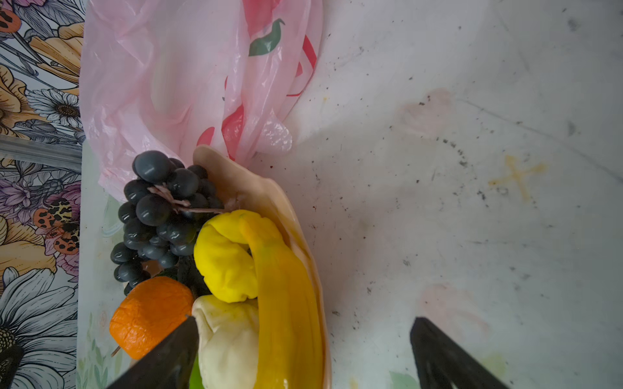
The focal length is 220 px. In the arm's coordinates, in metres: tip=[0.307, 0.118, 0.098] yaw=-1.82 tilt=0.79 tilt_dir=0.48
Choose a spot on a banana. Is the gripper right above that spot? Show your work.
Banana: at (286, 303)
Where the gripper would land: (367, 284)
Gap right in the picture ~ -0.013 m
Gap up in the picture ~ 0.007 m (measured in the arm's xy plane; from this camera angle, the point appears below the landing spot)
Picture right, in the arm's axes = (cos(yaw), sin(yaw)) = (cos(-1.82), sin(-1.82)) = (-0.247, -0.969)
Picture up, in the arm's axes = (-sin(yaw), cos(yaw)) = (0.969, -0.247)
Move = gap right * picture right + gap up * picture up = -0.013 * (-0.247, -0.969) + 0.007 * (0.969, -0.247) = (0.010, 0.011) m
New position = tip + move = (0.307, 0.118) + (0.010, 0.011) = (0.317, 0.129) m
Distance to move = sqrt(0.010**2 + 0.011**2) = 0.015 m
Lined up (within 0.02 m)? 0.015 < 0.02, so yes
